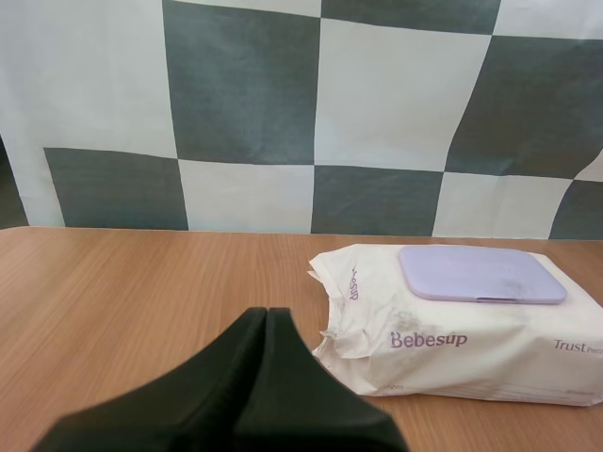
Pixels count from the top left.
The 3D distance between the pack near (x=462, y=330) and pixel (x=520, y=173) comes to 27.3 cm.
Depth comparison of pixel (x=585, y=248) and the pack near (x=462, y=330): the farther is pixel (x=585, y=248).
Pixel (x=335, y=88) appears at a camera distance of 38.1 cm.
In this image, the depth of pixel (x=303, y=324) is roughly 32.0 cm.
